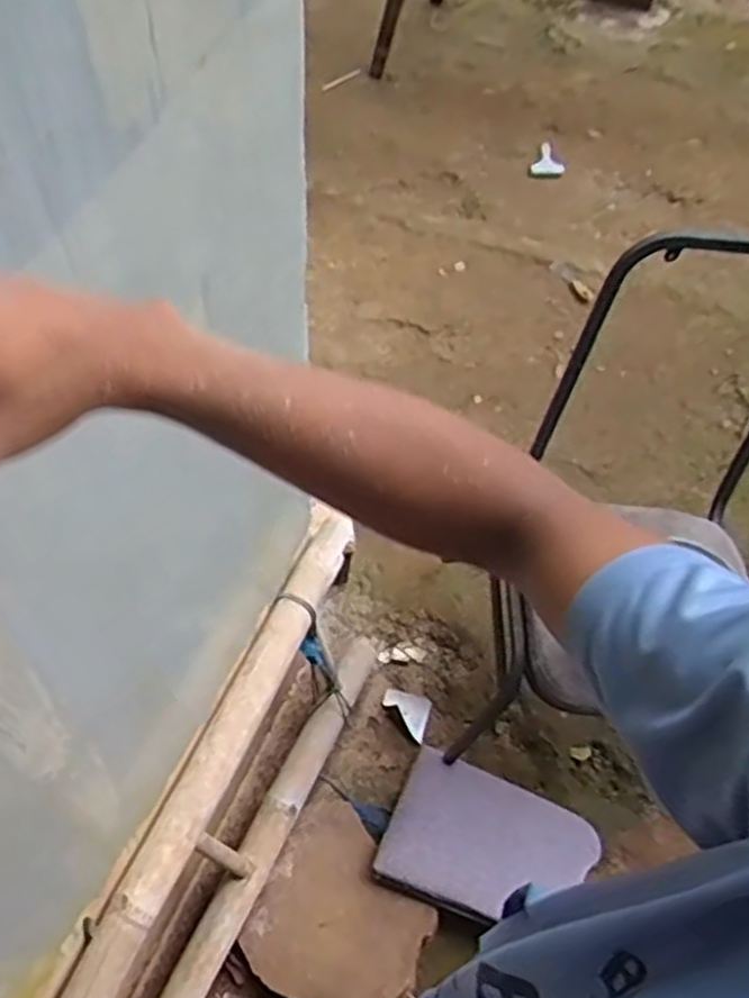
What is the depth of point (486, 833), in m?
1.521
